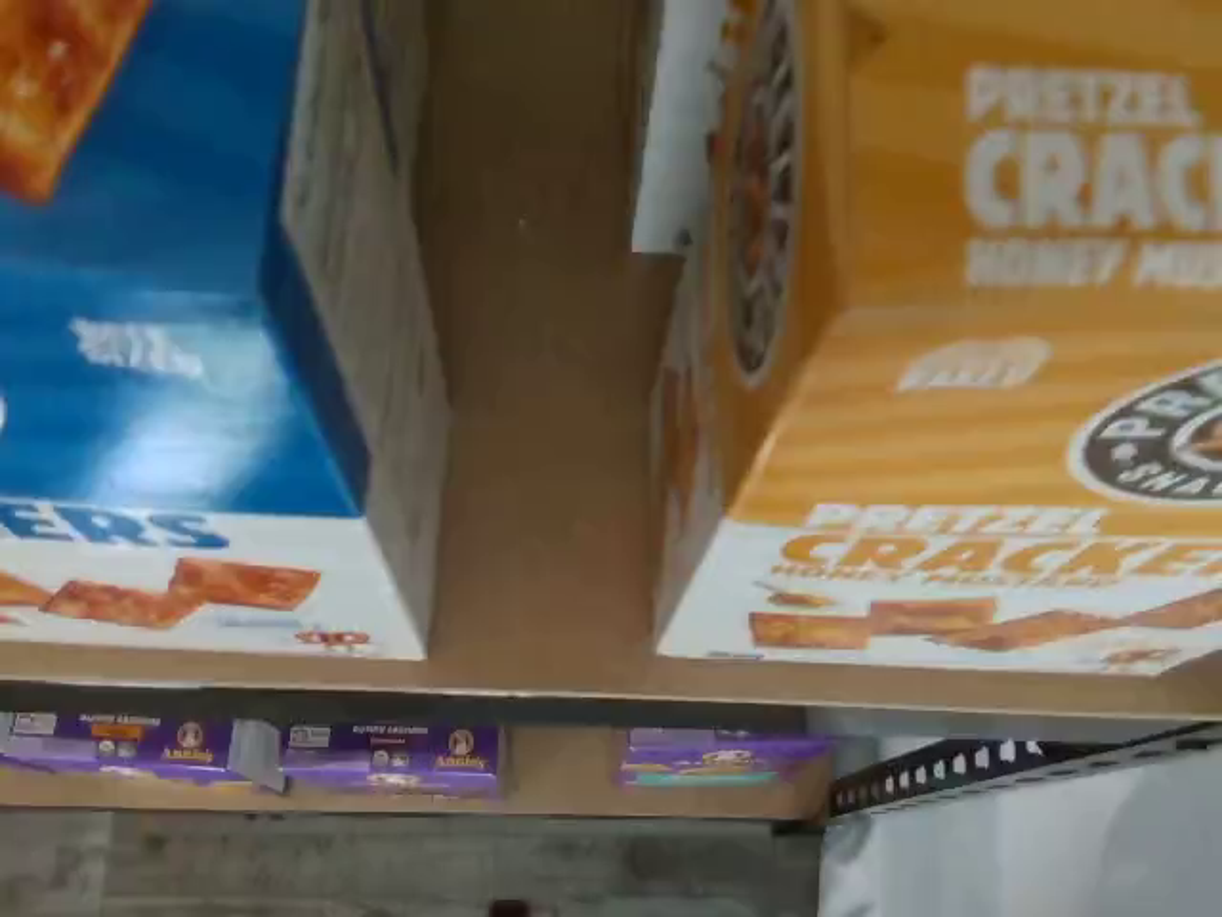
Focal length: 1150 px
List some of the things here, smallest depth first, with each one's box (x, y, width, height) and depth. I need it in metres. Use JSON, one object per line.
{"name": "orange pretzel cracker box", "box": [653, 0, 569, 674], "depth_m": 0.140}
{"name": "blue cracker box", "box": [0, 0, 449, 659], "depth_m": 0.149}
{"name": "black metal shelf bracket", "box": [829, 724, 393, 99], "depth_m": 0.668}
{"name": "purple cracker box", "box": [0, 713, 284, 78], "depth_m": 0.737}
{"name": "purple cracker box", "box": [283, 724, 219, 73], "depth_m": 0.748}
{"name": "purple cracker box", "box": [621, 728, 210, 59], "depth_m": 0.791}

